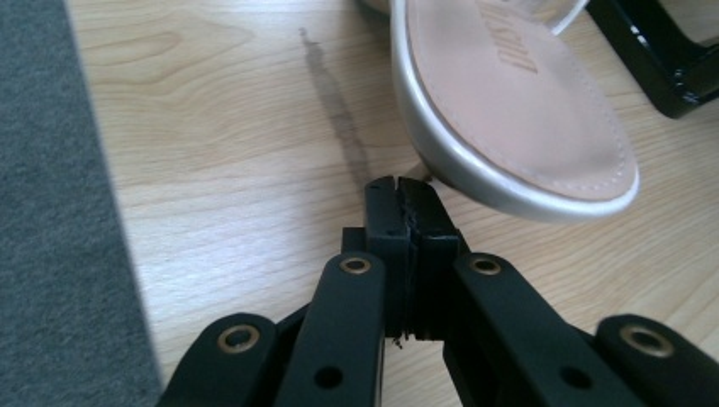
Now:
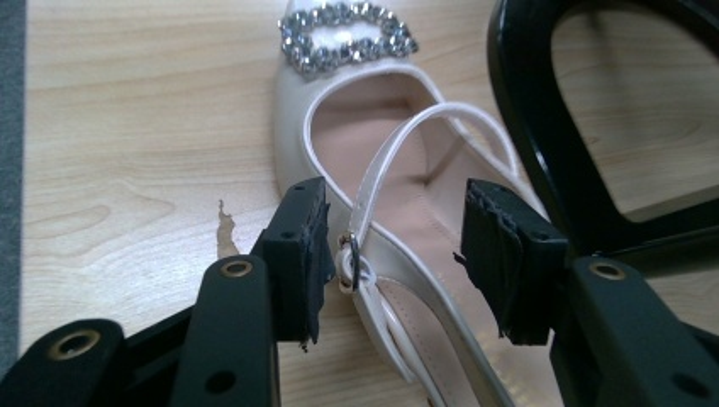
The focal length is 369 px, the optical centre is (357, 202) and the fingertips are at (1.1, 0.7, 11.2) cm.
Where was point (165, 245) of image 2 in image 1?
[253, 71]
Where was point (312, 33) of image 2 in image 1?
out of view
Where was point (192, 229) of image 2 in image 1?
[279, 56]
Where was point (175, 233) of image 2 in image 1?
[261, 59]
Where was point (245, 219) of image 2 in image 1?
[332, 46]
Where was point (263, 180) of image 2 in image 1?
[342, 10]
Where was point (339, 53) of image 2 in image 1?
out of view
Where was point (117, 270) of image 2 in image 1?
[206, 97]
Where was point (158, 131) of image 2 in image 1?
out of view
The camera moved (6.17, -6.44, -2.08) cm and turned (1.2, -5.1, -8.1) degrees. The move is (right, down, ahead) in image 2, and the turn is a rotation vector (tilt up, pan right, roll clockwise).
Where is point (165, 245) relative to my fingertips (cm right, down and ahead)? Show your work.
Match in image 1: (253, 71)
Lens distortion: small
With the camera's turn undone = (253, 71) rotated by (-1.2, 5.1, 8.1) degrees = (306, 71)
Disparity in y = 71 − 245 = -174 px
Pixels from centre = 71 − 202 = -131 px
Depth = (focal length × move down − pixels from centre × move ahead) ÷ disparity = (369 × (-6.44) − (-131) × (-2.08)) ÷ (-174) = (-2376.36 − 272.48) ÷ (-174) = -2648.84 ÷ (-174) = 15.2 cm
Right of the camera = (x − centre x) × depth ÷ focal length = (165 − 357) × 15.2 ÷ 369 = -7.9 cm
Down from the camera = (y − centre y) × depth ÷ focal length = (245 − 202) × 15.2 ÷ 369 = 1.8 cm
Offset = (right, down, depth) − fingertips = (-7.9, 1.8, 15.2) − (1.1, 0.7, 11.2) = (-9.0, 1.1, 4.0) cm
Is that point where the fingertips would close? no
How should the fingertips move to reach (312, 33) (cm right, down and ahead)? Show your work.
Match in image 1: out of view, so can't triangulate
Estimated depth ≈ 17.5 cm
Right of the camera = (x − centre x) × depth ÷ focal length = (312 − 357) × 17.5 ÷ 369 = -2.1 cm
Down from the camera = (y − centre y) × depth ÷ focal length = (33 − 202) × 17.5 ÷ 369 = -8.0 cm
Offset = (right, down, depth) − fingertips = (-2.1, -8.0, 17.5) − (1.1, 0.7, 11.2) = (-3.2, -8.7, 6.3) cm
Is that point where the fingertips would close? no
